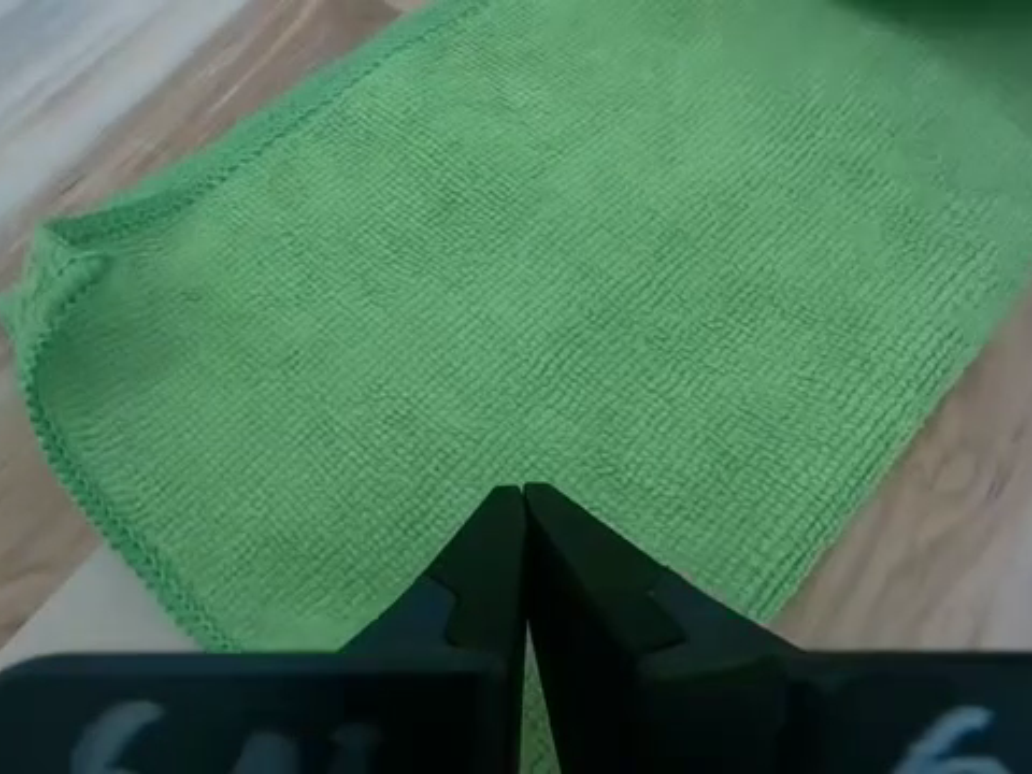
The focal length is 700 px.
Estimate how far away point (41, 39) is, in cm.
18.3
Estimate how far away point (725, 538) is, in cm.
12.3
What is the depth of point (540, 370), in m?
0.137
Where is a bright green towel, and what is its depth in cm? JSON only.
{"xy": [577, 302], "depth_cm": 14.3}
